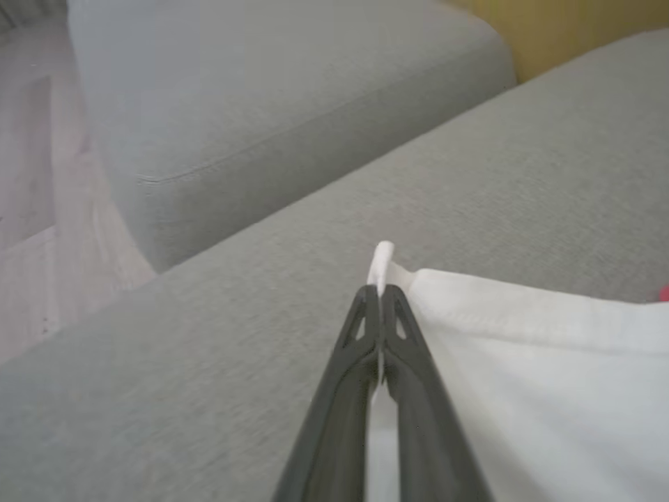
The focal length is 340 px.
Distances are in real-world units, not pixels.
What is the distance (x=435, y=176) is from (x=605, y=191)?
0.327 ft

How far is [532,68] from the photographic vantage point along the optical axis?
19.62 inches

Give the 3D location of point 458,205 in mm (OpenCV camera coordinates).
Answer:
(73, -27, 194)

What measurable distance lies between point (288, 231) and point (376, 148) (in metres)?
0.23

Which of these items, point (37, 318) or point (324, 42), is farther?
point (37, 318)

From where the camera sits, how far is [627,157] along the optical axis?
19.1cm

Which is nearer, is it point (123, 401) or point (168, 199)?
point (123, 401)

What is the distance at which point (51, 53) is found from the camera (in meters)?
1.92

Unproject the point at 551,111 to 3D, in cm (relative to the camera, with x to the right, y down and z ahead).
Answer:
(16.9, -11.0, 24.8)

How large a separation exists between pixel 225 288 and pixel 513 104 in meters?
0.26

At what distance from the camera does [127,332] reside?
0.623 feet

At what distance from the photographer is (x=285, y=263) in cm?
19.6

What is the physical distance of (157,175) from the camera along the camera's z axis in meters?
0.36

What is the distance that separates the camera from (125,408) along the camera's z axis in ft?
0.51

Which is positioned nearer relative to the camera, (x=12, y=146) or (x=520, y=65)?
(x=520, y=65)

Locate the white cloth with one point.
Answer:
(594, 376)

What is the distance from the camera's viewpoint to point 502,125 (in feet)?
0.81

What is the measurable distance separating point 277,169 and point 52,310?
2.146 ft
